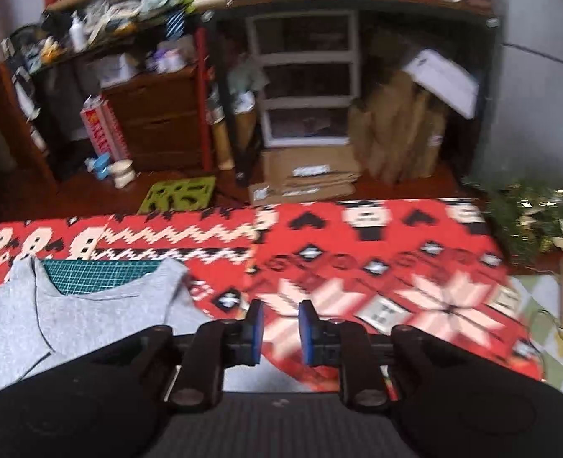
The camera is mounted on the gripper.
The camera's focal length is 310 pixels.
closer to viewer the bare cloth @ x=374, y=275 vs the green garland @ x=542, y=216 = the bare cloth
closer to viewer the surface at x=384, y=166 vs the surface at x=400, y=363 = the surface at x=400, y=363
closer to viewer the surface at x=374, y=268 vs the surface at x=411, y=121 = the surface at x=374, y=268
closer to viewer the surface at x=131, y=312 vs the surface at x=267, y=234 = the surface at x=131, y=312
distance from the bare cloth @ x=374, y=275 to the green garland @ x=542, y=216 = 103.8 centimetres
